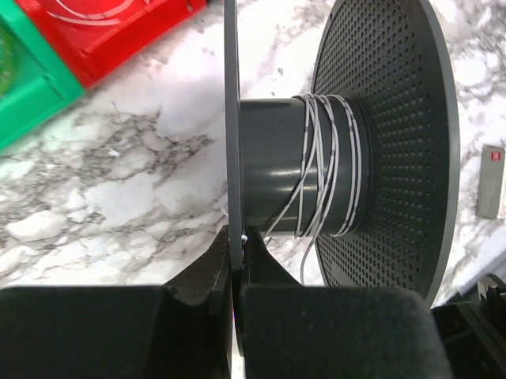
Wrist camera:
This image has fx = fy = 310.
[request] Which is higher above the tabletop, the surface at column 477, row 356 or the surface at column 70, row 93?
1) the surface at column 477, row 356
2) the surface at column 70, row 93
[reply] 1
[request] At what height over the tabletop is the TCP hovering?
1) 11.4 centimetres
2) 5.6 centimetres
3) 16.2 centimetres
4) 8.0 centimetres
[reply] 3
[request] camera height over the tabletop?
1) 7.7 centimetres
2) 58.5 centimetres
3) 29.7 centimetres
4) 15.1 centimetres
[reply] 3
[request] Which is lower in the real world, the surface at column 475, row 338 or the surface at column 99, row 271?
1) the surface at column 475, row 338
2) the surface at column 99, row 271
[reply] 2
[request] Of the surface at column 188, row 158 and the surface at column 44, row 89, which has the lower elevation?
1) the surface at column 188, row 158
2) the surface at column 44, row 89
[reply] 1
